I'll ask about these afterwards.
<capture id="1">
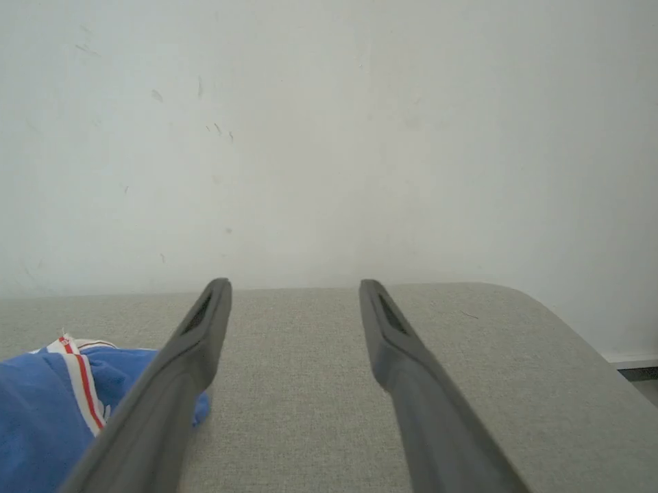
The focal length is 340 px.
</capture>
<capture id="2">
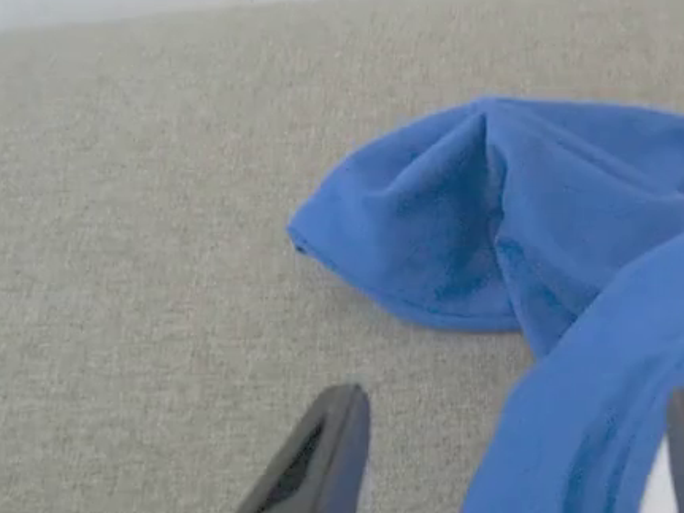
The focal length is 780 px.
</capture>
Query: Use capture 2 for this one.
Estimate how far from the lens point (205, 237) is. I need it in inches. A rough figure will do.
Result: 12 inches
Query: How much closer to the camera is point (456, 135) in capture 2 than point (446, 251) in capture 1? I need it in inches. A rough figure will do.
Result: 14 inches
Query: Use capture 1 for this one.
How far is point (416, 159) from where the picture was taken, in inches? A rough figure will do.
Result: 21 inches
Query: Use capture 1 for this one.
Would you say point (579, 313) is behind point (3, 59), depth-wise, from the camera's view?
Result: yes
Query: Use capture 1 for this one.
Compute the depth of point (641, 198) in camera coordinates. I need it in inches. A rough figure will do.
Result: 23 inches
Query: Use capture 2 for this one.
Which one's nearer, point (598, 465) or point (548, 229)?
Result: point (598, 465)
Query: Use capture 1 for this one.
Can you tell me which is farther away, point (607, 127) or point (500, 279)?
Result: point (500, 279)
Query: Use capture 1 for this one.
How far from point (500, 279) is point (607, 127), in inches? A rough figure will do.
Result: 11 inches
